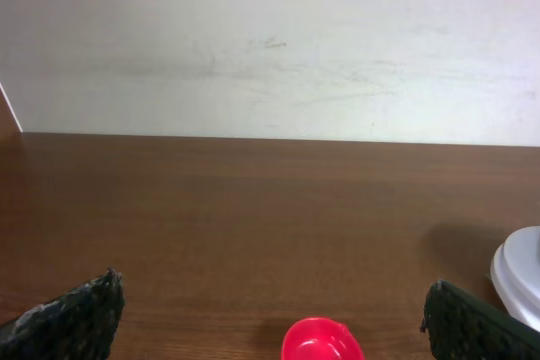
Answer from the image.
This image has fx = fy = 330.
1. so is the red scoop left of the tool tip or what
No
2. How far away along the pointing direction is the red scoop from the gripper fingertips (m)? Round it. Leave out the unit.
0.10
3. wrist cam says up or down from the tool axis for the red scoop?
down
